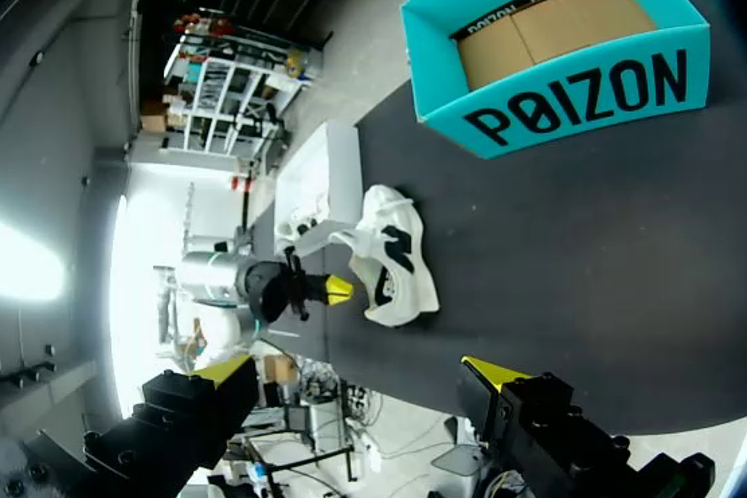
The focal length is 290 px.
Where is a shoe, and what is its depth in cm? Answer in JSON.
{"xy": [386, 239], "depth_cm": 48.5}
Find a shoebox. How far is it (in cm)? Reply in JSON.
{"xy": [520, 48], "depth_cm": 31.7}
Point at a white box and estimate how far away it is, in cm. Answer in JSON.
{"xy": [320, 185], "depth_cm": 85.8}
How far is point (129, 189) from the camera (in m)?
3.77
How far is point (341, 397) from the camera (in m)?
1.99
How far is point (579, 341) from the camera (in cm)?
27.6
